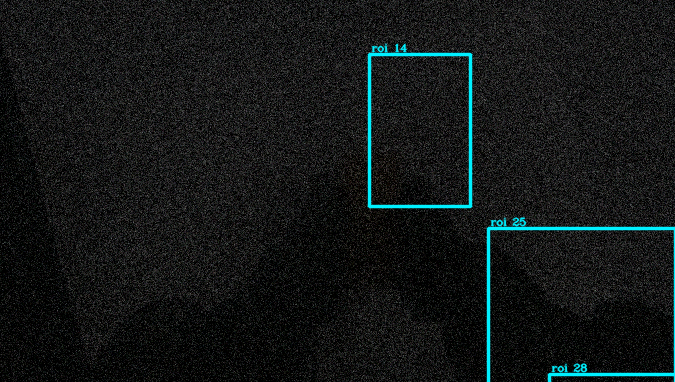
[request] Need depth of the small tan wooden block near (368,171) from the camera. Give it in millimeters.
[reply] 91mm
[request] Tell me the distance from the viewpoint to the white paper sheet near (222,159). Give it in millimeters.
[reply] 108mm
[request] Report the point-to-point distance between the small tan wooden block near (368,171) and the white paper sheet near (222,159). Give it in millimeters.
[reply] 47mm
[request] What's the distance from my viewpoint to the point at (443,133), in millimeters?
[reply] 115mm
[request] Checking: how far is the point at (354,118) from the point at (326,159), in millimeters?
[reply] 16mm
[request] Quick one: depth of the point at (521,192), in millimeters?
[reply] 116mm
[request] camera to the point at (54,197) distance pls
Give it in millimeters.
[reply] 102mm
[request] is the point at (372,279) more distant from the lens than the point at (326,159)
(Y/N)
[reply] N
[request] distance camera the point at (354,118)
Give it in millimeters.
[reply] 113mm
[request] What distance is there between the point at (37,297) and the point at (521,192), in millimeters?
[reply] 153mm
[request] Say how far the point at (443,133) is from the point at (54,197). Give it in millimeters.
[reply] 122mm
